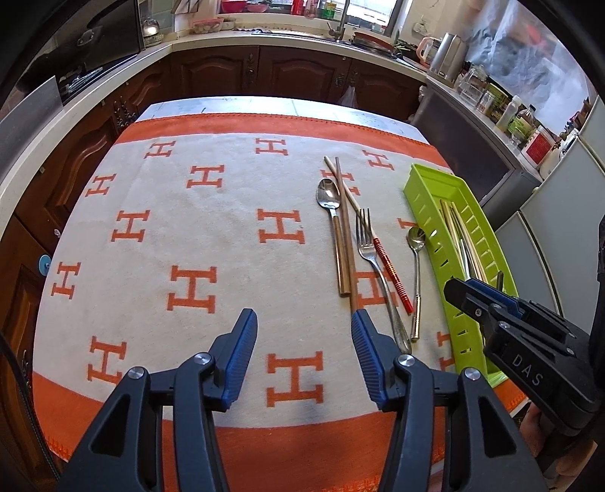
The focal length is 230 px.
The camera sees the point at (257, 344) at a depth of 17.9 cm.
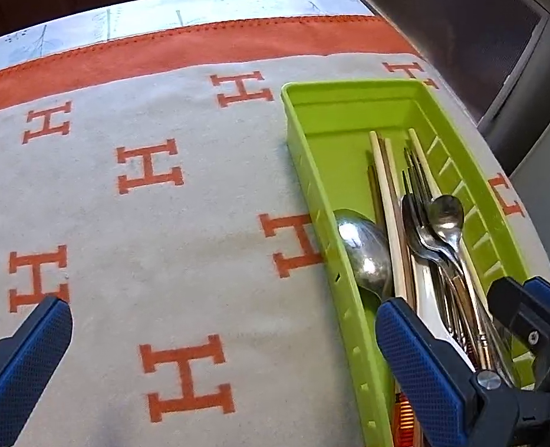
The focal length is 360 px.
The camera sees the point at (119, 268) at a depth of 20.8 cm.
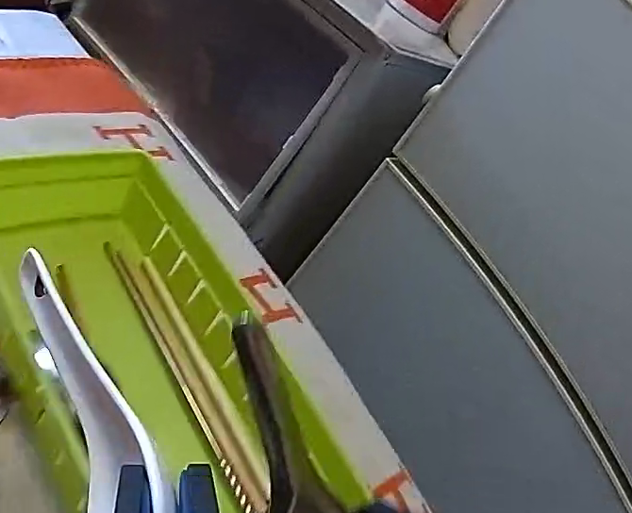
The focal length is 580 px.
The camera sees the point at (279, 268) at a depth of 86.8 cm.
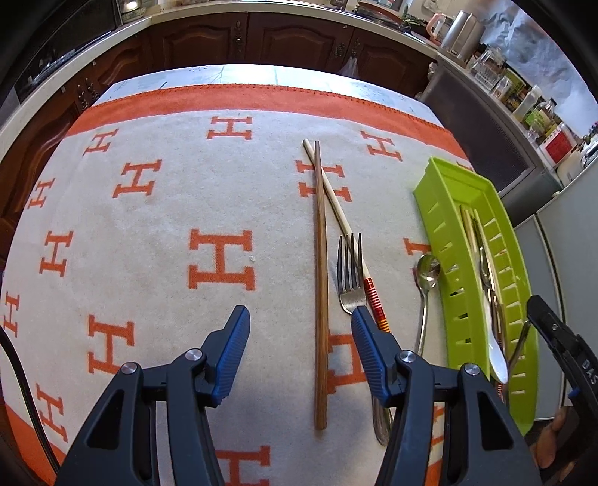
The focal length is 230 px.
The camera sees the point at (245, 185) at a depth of 18.2 cm.
